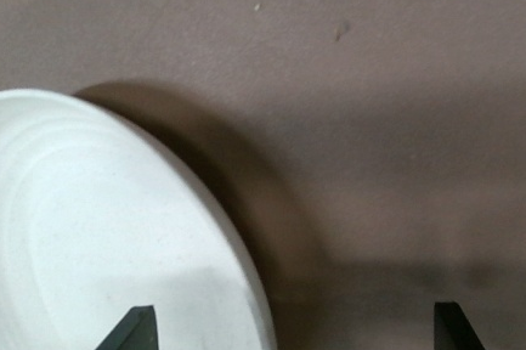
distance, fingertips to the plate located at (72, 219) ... 12 cm
